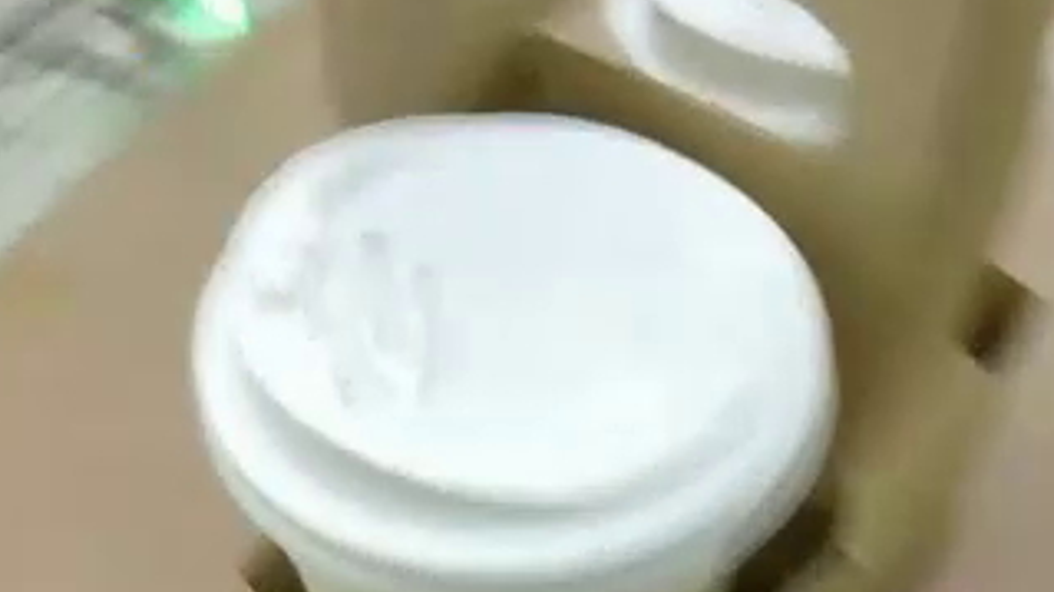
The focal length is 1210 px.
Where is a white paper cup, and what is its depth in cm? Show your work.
Position in the image: (510, 355)
Endpoints: (228, 243), (738, 562)
Apparent size = √((738 − 228)² + (562 − 243)²) = 602 px
True size ≈ 8.1 cm
Depth = focal length × true size / apparent size = 1210 × 8.1 / 602 = 16.3 cm
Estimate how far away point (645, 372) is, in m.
0.153
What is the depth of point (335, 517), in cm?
14.4
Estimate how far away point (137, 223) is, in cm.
43.7
